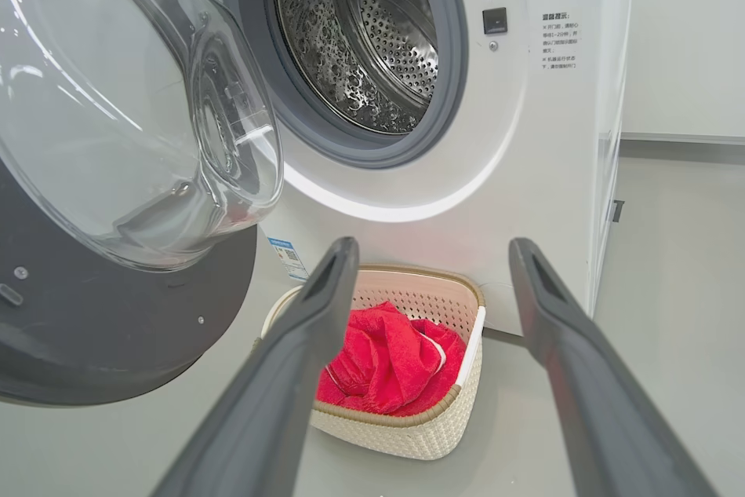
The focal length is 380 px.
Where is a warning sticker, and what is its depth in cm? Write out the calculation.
Position in the image: (560, 27)
Edges: (541, 41), (581, 42)
Size in the image = √((581 − 541)² + (42 − 41)²) = 40 px
Real size ≈ 3.5 cm
Depth = focal length × real size / size in the image = 380 × 3.5 / 40 = 33.2 cm
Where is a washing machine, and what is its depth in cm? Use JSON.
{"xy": [409, 169], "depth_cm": 55.6}
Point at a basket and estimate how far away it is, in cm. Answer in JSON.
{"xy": [434, 295], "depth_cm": 63.8}
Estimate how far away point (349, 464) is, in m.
0.570
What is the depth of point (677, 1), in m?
0.798
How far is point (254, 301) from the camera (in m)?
0.893
